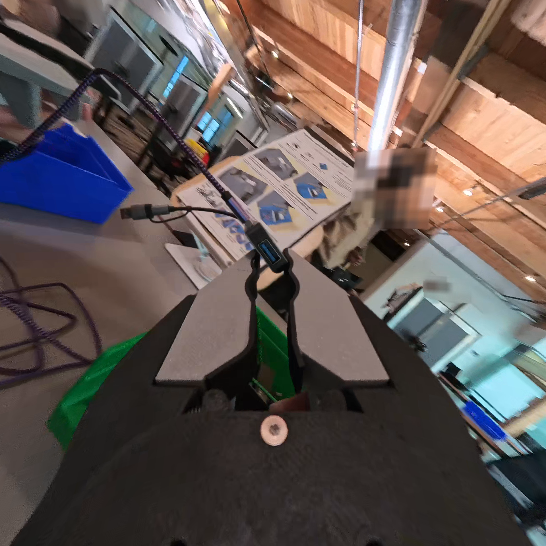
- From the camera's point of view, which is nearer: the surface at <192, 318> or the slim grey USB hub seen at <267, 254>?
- That's the surface at <192, 318>.
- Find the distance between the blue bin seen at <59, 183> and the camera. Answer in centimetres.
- About 36.2 cm.
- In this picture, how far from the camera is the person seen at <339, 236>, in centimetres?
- Depth: 134.3 cm.
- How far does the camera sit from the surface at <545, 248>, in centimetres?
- The depth is 395.3 cm.
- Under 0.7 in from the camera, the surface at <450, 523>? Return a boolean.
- False
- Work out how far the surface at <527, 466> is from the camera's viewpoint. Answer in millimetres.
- It's about 1823 mm away.
